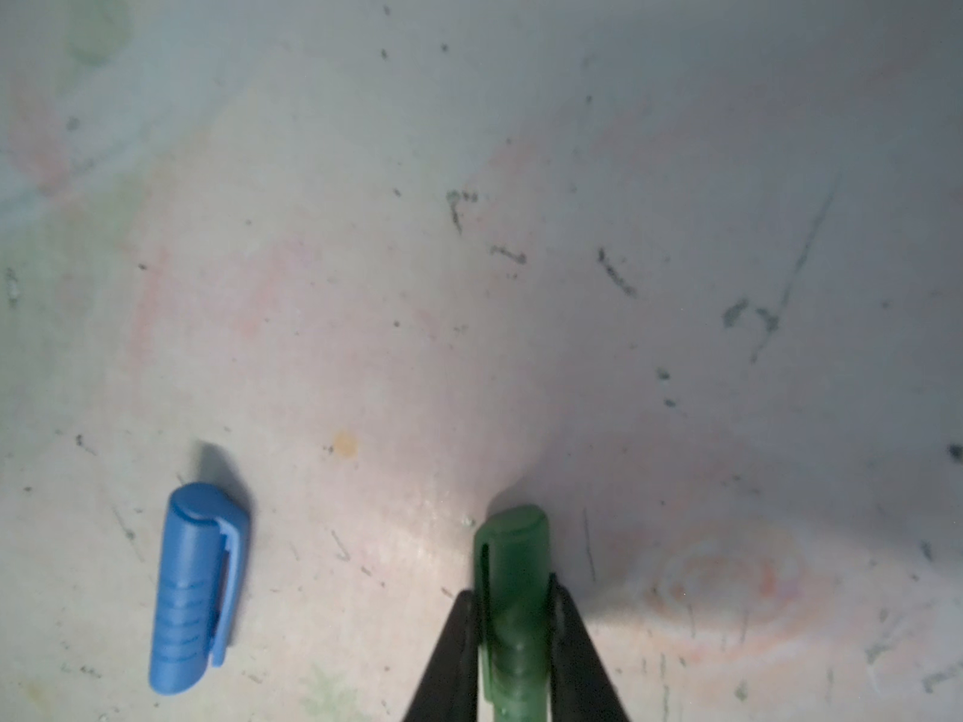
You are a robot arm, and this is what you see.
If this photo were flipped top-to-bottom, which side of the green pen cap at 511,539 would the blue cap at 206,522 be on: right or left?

left

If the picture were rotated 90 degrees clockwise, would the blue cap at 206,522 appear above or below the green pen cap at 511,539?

above

